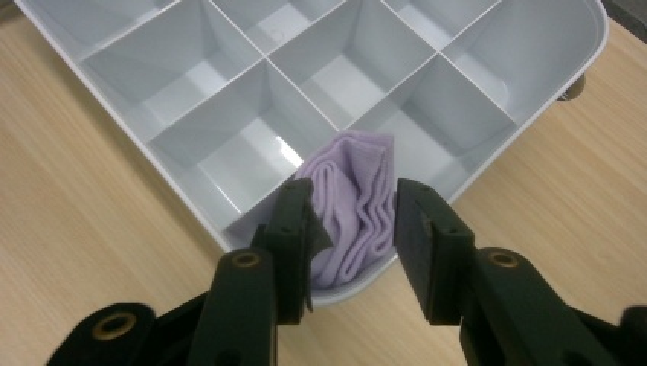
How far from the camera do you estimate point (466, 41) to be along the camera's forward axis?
8.77 inches

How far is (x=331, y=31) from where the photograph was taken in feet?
0.696

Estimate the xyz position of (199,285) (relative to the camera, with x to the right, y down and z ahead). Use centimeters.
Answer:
(-7.6, 6.4, 20.4)

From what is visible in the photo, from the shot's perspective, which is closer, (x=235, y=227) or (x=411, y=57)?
(x=235, y=227)

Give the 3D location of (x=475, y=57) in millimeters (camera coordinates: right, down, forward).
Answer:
(117, -96, 253)

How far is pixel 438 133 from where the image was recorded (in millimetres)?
234

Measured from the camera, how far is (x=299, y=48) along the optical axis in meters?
0.202

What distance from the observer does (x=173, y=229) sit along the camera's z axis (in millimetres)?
212

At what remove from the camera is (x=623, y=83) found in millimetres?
260

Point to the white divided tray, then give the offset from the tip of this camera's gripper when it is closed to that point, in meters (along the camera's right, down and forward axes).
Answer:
(154,162), offset (-0.081, -0.015, 0.029)

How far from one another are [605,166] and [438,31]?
0.522ft

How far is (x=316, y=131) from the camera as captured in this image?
0.200m

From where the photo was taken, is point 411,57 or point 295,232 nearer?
point 295,232

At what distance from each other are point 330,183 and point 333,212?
0.045ft

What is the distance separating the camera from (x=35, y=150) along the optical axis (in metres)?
0.220

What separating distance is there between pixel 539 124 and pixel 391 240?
17.5 centimetres

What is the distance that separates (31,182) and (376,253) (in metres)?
0.226

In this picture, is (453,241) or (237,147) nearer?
(453,241)
